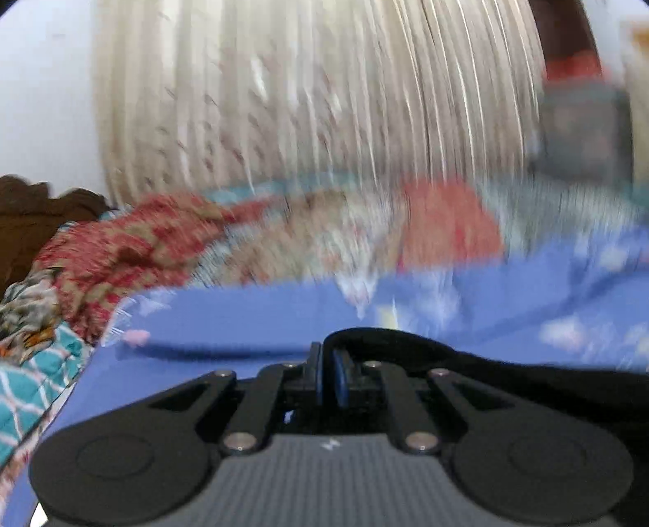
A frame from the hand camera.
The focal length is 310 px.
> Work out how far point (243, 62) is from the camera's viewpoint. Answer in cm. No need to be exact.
Close to 108 cm.
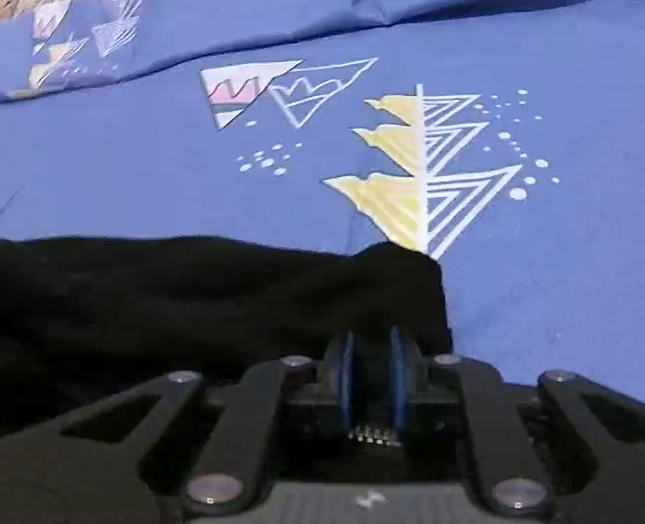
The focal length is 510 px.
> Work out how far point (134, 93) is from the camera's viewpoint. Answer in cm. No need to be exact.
Close to 40 cm.
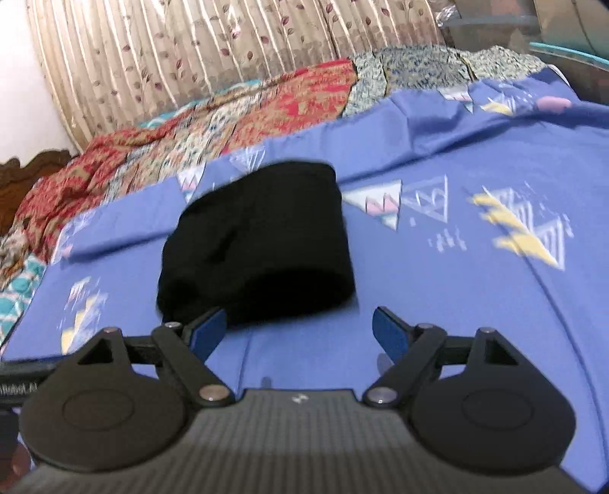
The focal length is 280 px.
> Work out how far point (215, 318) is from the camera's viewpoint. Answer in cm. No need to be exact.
Close to 12 cm.
